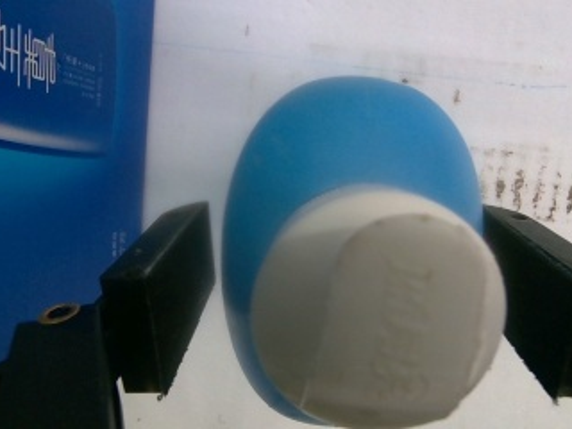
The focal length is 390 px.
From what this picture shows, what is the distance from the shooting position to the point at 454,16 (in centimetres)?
21.1

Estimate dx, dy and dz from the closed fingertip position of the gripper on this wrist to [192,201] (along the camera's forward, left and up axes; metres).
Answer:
(0.123, 0.071, 0.016)

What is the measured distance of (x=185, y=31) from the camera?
219mm

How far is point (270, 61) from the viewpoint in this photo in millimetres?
220

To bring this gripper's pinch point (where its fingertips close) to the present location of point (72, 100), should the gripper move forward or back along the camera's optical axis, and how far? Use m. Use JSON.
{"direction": "forward", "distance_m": 0.039}

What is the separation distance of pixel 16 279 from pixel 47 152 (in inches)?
1.78

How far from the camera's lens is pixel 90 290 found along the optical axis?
185mm

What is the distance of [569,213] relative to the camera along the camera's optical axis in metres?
0.228

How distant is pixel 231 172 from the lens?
0.232 m

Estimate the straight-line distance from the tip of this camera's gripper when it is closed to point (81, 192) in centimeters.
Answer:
11.5

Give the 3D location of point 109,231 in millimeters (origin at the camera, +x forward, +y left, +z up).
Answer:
(197, 88, -8)

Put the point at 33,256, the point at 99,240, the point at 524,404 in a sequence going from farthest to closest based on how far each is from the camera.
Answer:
the point at 524,404 > the point at 99,240 > the point at 33,256

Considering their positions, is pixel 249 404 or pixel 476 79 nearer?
pixel 476 79

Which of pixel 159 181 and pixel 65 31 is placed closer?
pixel 65 31

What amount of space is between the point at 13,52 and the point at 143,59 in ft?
0.322

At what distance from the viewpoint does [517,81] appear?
21.6cm

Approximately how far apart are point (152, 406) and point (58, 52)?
0.738ft

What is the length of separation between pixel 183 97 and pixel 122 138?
4.6 centimetres

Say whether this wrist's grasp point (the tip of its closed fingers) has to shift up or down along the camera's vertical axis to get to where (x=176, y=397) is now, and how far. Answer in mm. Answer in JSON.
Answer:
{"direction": "down", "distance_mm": 116}

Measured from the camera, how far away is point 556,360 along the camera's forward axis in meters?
0.074

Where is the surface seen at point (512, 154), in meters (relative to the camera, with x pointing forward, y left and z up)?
(0.223, -0.134, 0.036)

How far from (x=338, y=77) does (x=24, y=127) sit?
0.509ft

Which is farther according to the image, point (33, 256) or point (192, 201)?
point (192, 201)

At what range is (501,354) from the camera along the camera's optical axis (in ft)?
0.804

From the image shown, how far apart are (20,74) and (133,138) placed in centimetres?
8.8

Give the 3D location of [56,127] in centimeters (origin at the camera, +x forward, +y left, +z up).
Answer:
(14.4, 8.4, 3.2)

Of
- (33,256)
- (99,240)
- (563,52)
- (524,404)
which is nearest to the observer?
(33,256)
